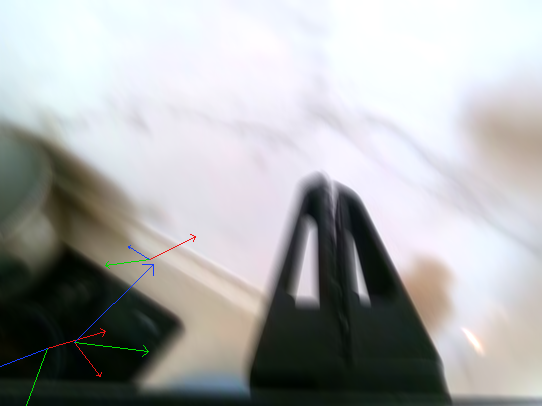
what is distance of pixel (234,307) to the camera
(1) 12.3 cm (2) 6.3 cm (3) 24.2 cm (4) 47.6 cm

(4)

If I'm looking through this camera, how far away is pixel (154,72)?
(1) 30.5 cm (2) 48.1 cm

(1)

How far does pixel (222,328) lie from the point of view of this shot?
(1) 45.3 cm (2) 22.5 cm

(1)

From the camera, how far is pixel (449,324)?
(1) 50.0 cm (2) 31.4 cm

(2)

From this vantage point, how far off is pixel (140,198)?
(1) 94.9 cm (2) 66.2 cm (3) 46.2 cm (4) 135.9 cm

(3)

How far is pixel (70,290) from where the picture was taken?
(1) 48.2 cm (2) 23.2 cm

(1)

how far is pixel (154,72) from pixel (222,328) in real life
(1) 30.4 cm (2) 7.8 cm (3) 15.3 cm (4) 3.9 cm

(1)

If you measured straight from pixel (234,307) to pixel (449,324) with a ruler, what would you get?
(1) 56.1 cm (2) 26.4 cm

(2)

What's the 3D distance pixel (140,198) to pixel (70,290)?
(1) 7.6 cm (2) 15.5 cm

(2)

